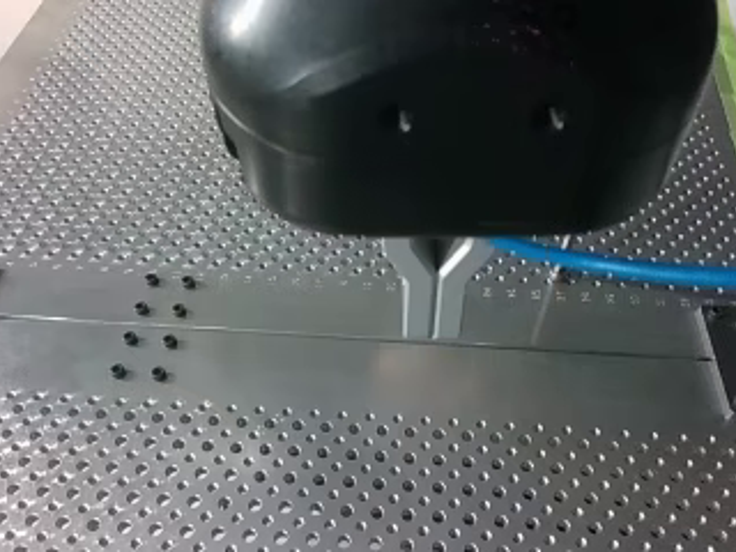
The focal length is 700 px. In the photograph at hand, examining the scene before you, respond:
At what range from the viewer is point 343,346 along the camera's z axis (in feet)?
1.77

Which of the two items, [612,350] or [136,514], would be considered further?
[612,350]

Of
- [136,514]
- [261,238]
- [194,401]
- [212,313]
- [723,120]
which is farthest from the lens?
[723,120]

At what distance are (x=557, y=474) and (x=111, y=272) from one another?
38.8 cm

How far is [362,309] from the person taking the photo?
1.846 feet

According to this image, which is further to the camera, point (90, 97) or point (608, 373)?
point (90, 97)

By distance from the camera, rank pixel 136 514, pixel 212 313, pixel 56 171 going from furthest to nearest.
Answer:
pixel 56 171
pixel 212 313
pixel 136 514

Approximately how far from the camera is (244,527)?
44.4cm

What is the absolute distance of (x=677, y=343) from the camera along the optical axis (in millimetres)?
540

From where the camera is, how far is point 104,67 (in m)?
0.79

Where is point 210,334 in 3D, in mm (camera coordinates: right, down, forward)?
(-123, 46, 546)

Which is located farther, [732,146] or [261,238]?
[732,146]

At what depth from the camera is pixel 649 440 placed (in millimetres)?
485

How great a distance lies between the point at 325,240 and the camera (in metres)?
0.61

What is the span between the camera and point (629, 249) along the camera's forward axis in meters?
0.61

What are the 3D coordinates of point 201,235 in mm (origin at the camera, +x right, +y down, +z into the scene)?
(-146, -35, 618)

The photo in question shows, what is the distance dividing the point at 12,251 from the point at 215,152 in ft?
0.67

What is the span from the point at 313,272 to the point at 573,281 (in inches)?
8.59

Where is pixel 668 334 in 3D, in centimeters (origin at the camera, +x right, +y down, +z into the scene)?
(23.6, 4.6, 54.7)

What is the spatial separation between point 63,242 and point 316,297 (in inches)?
9.04

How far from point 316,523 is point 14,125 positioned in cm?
52.5

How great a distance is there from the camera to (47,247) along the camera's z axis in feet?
1.99

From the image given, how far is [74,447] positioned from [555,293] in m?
0.38
